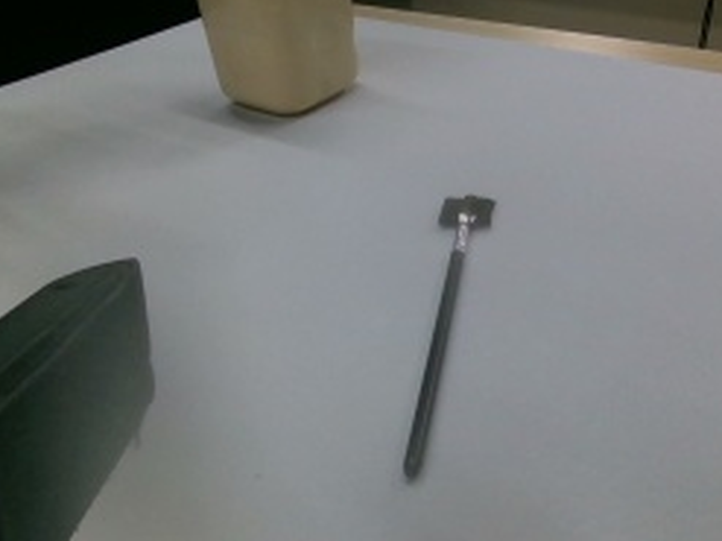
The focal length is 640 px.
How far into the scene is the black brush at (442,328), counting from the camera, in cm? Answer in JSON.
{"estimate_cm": 24.5}
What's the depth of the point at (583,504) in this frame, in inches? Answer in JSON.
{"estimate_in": 7.2}
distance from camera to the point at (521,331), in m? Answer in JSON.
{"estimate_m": 0.243}
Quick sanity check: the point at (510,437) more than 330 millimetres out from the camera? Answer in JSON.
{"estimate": false}
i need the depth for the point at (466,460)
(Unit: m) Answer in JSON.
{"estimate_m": 0.202}
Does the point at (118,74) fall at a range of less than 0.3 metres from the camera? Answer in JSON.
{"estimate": false}
